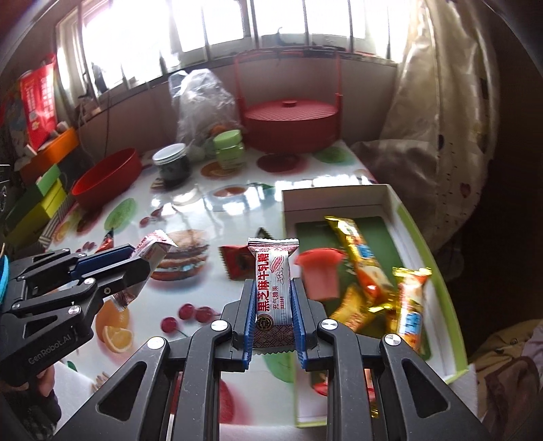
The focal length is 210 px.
**Question:** Depth of pixel (344, 62) from the viewer in cm? Tell me briefly.
**Answer:** Estimated at 43.3 cm.

**Question:** Depth of pixel (345, 336) from the viewer in cm? Tell me briefly.
**Answer:** Estimated at 7.0 cm.

**Question:** Depth of pixel (242, 356) from the viewer in cm? Tell me briefly.
**Answer:** Estimated at 6.6 cm.

